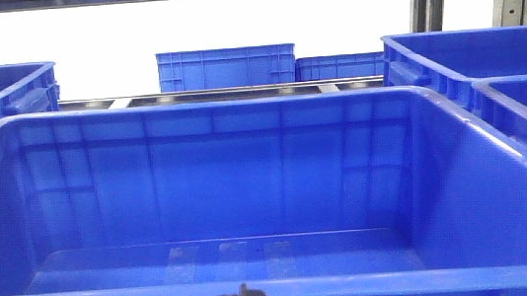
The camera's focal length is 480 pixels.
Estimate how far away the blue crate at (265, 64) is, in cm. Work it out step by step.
True size ≈ 42.1 cm
Edge pixels: (159, 73), (294, 62)
Size in pixels = √((294 − 159)² + (73 − 62)²) = 135 px
Depth = focal length × true size ÷ size in pixels = 480 × 42.1 ÷ 135 = 149.7 cm
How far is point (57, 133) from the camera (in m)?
0.499
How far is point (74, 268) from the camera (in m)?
0.524
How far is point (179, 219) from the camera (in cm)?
54.1
